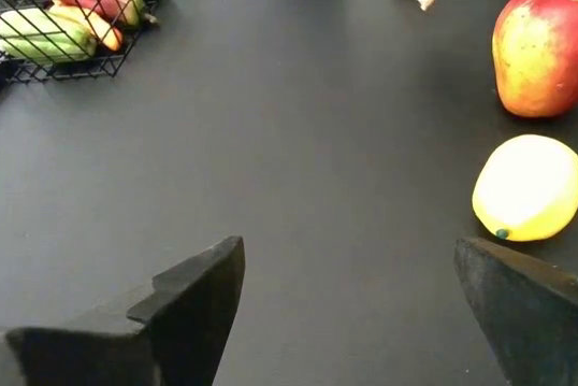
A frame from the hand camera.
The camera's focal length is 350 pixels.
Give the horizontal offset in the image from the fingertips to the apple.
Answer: right: 0.134 m
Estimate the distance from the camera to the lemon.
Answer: 0.185 m
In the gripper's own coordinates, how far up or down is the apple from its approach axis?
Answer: up: 0.066 m
